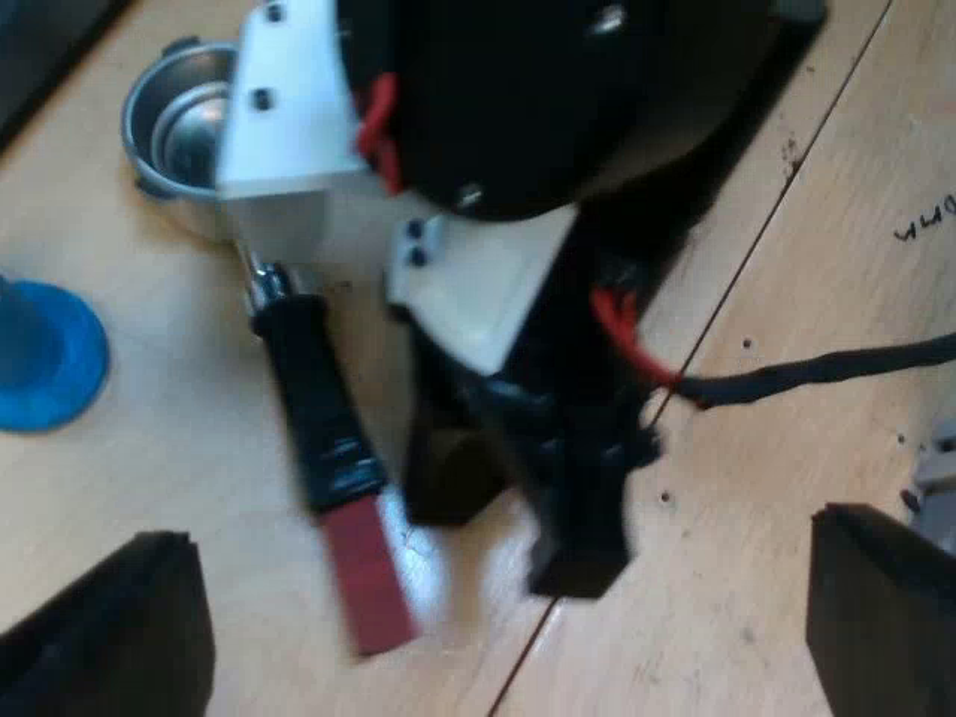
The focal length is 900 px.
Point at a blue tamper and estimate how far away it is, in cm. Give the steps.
Position in the image: (45, 359)
Opposite edges: (55, 286), (55, 427)
Size in pixels = 427 - 286 = 141 px
Physical size ≈ 4.7 cm
Depth = focal length · physical size / size in pixels = 900 · 4.7 / 141 = 30.0 cm
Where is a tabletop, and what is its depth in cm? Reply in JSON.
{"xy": [837, 269], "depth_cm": 36.1}
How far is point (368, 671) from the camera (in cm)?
29.7
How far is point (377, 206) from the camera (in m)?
0.337
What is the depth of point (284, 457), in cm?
31.0
